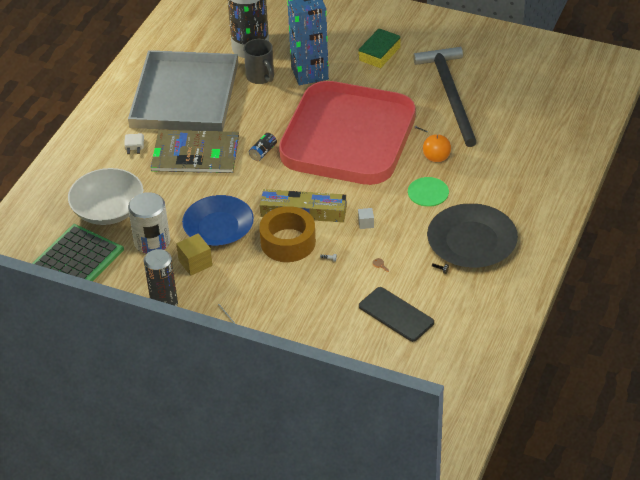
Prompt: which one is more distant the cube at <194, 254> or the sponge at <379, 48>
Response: the sponge

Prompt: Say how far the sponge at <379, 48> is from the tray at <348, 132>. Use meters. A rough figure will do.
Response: ~0.3 metres

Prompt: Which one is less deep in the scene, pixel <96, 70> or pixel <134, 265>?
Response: pixel <134, 265>

